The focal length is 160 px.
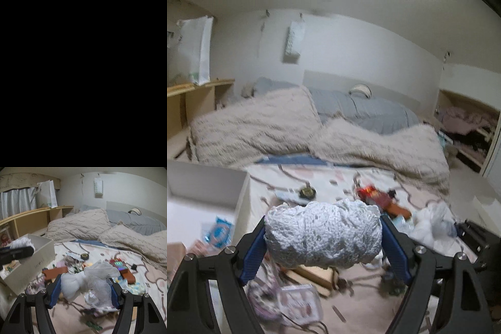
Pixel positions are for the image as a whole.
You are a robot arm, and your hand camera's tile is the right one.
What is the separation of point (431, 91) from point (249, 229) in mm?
1852

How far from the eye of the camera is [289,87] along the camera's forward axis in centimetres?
80.8

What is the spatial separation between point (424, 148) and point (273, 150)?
2.251 feet

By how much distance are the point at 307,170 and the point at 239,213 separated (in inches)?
13.61

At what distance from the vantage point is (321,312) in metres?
0.18

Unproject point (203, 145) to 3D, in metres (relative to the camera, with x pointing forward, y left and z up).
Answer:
(0.397, 0.436, 0.081)

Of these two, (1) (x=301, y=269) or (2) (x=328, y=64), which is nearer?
(1) (x=301, y=269)

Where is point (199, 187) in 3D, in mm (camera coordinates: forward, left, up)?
(271, 317, -43)

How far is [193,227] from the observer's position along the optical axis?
224 mm

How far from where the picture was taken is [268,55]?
2.954ft

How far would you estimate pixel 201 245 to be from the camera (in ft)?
0.61

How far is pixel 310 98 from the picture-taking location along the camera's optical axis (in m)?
0.81

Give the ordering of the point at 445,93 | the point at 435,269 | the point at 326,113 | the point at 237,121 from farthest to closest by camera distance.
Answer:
the point at 445,93 → the point at 326,113 → the point at 237,121 → the point at 435,269

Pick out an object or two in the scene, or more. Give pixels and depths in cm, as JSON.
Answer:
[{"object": "white container", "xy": [207, 180], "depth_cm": 27.0}, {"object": "blue packet", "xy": [219, 231], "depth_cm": 22.2}, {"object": "bed", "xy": [415, 198], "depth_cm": 52.7}]

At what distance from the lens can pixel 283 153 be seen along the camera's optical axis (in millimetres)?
640

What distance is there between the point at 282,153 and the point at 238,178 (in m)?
0.36

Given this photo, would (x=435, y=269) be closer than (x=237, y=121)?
Yes

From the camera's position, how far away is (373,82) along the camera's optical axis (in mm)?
1185
